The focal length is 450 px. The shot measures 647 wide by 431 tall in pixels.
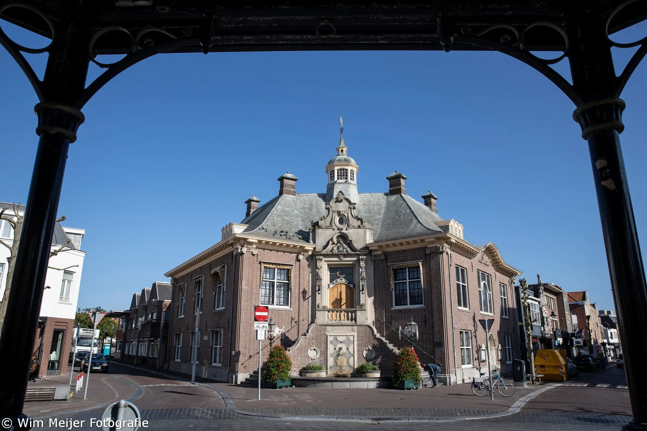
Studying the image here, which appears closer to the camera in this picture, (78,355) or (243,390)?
(243,390)

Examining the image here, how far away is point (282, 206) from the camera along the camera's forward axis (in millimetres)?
29406

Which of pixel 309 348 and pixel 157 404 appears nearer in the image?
pixel 157 404

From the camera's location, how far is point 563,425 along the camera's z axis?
1099cm

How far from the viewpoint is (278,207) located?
29.1m

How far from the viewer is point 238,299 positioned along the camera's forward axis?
78.8 ft

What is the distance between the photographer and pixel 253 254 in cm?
2475

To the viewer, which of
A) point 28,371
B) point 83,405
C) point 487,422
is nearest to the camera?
point 28,371

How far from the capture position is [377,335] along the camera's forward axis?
23766mm

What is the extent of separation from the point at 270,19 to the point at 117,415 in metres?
3.78

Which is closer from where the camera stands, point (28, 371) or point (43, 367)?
point (28, 371)

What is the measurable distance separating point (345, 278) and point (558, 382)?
1398cm

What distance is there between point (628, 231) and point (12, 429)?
4.81 m

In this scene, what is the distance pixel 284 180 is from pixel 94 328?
17.0 metres

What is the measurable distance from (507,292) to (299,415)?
25.9 meters

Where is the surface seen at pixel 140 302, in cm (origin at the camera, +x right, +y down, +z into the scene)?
(-2283, 1088, 5612)

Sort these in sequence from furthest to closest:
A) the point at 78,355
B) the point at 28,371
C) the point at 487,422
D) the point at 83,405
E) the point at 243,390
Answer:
the point at 78,355 > the point at 243,390 > the point at 83,405 > the point at 487,422 > the point at 28,371

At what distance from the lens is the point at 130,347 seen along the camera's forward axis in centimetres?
5466

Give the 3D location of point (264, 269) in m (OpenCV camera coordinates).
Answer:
(-3.32, 3.04, 25.17)

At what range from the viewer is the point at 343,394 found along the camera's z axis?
1762 centimetres

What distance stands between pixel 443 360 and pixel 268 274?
33.7ft

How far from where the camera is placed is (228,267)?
84.9 ft

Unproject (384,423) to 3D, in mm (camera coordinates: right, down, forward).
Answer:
(1600, 5467, 11820)
